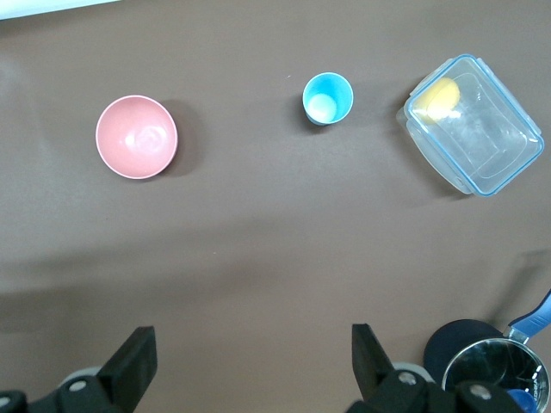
**The dark pot seen at (491, 370) to pixel (468, 227), how far? Use centimetres.**
24.8 cm

**Need to know how much deeper pixel (280, 277) is than pixel (417, 100). Use centimetres.**
9.2 cm

**Report the depth value at pixel (330, 256). Use centimetres.**
60.3 cm

**How far back from the lens is pixel (65, 303)? Use centimetres.**
61.4 cm

